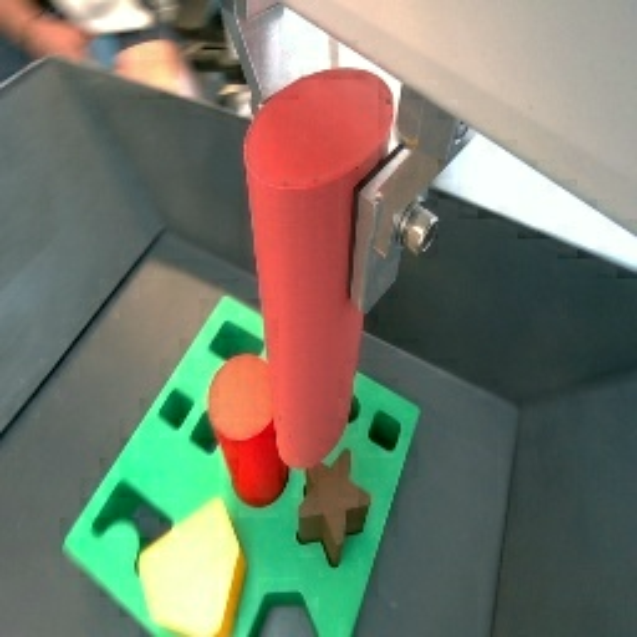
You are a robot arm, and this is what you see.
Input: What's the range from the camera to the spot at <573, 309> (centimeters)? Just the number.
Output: 35.4
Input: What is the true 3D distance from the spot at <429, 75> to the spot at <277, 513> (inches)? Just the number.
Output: 11.9
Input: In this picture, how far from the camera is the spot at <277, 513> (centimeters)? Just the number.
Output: 32.7
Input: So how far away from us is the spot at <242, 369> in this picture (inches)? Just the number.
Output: 10.9
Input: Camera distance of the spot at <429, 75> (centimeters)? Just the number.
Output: 7.8
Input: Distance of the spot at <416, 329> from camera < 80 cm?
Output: yes
